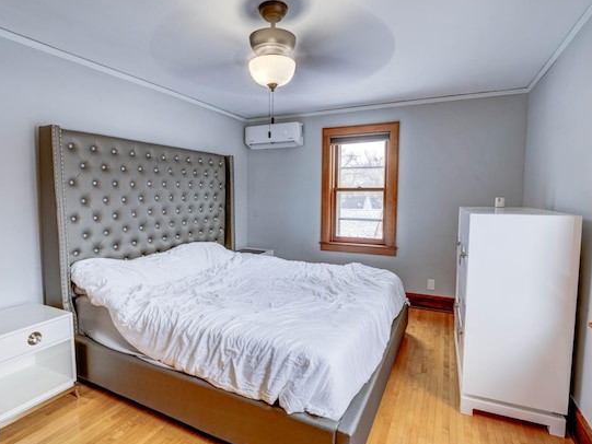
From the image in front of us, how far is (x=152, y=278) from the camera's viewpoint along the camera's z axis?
238 centimetres

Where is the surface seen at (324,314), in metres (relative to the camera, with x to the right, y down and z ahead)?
(0.16, 0.53, 1.92)

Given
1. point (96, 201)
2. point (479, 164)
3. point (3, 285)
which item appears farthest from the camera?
point (479, 164)

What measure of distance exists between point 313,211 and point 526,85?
235cm

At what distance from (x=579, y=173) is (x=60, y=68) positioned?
10.9 feet

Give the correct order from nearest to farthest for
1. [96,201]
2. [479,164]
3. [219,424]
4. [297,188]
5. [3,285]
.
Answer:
[219,424], [3,285], [96,201], [479,164], [297,188]

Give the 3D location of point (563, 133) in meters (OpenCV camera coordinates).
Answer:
(1.72, -0.57, 2.28)

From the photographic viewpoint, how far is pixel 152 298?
208 cm

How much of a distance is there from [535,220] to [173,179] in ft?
8.82

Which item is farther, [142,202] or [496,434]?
[142,202]

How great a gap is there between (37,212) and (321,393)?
212 cm

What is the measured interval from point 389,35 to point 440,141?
1.71 meters

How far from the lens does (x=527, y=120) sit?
320cm

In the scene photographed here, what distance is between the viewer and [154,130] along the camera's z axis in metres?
2.97

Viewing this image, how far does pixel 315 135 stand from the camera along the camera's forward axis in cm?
398

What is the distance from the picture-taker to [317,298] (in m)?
2.24

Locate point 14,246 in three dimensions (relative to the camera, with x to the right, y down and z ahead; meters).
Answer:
(-1.79, 0.16, 2.03)

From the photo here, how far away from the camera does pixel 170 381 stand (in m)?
1.77

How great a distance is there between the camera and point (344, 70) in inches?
104

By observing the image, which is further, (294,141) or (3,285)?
(294,141)

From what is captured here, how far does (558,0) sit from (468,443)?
229 cm

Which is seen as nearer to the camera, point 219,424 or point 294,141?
point 219,424

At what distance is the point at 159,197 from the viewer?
2888 millimetres
